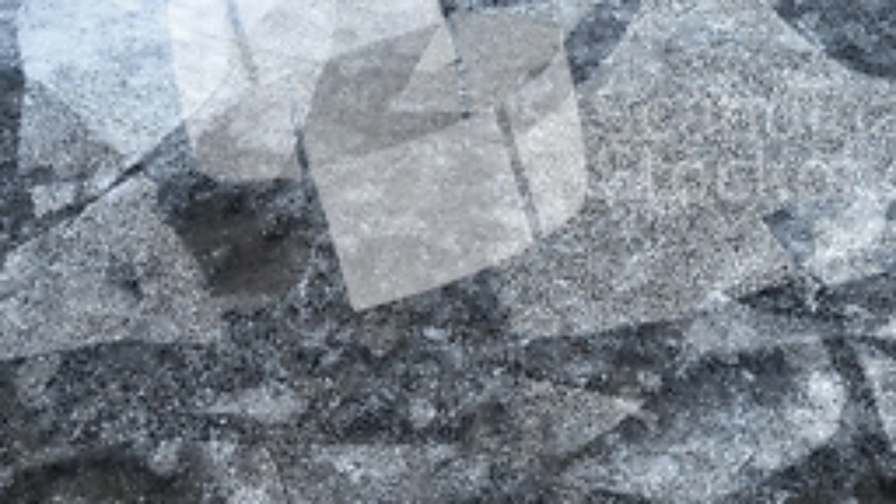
distance from camera to the triangular ice shard located at <726, 435>?
About 1.73 m from the camera.
Could you work out the distance between the surface at <260, 281> and the triangular ice shard located at <726, 435>?
Just about 0.52 m.
what depth is the surface at <834, 369> at
Its depth is about 1.78 m.
Please verify whether the lens is less than 0.88 m from the surface at <260, 281>. Return a boolean.
False
How far is the surface at <834, 369> from the surface at <449, 1>?
My estimate is 0.74 m.
Guess how far the surface at <449, 1> is from the lens.
The camera is 2.23 m from the surface at <449, 1>.
How far back from the lens is the surface at <799, 295>?
That's 1.84 m.
